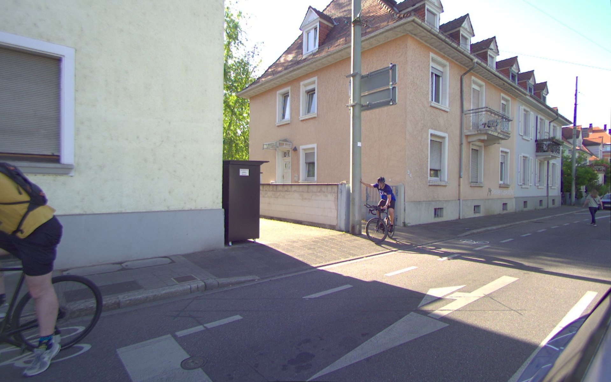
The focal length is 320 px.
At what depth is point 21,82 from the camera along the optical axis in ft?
16.8

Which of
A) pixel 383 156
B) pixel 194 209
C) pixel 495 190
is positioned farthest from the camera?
pixel 495 190

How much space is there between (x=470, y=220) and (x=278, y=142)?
994cm

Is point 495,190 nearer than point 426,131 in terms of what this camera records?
No

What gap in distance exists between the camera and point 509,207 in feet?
64.1

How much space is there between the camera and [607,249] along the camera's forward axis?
7.96m

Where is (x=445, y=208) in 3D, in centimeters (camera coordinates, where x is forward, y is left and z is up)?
(1409, -644, -88)

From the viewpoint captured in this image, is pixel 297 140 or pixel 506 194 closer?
pixel 297 140

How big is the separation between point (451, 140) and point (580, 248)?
23.4ft

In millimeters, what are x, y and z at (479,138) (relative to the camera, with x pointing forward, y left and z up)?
(16482, -9310, 2429)

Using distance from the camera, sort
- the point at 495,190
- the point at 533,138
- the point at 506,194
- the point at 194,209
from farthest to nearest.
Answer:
the point at 533,138
the point at 506,194
the point at 495,190
the point at 194,209

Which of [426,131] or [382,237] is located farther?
[426,131]

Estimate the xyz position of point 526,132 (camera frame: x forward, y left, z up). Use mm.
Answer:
(22106, -15752, 3691)

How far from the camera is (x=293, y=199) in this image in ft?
39.0

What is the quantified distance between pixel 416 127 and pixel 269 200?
6593mm

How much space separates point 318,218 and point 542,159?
23.3 m

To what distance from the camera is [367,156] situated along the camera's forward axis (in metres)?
13.5

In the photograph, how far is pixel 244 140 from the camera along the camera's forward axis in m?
30.5

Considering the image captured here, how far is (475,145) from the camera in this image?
54.2ft

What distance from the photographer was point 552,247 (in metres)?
8.37

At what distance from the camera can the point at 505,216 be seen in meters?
16.1

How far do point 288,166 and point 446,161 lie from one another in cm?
838

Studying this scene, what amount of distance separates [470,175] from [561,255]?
908 cm
